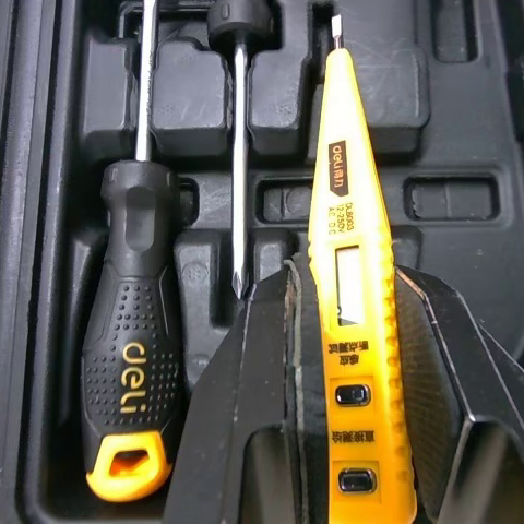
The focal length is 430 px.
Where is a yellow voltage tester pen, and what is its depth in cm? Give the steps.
Position in the image: (348, 329)
Opposite edges: (312, 274), (394, 268)
Apparent size = √((394 − 312)² + (274 − 268)²) = 82 px
Physical size ≈ 1.8 cm
Distance = focal length × physical size ÷ apparent size = 430 × 1.8 ÷ 82 = 9.4 cm
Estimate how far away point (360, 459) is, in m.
0.08
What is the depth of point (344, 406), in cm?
8.2
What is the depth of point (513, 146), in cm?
12.9
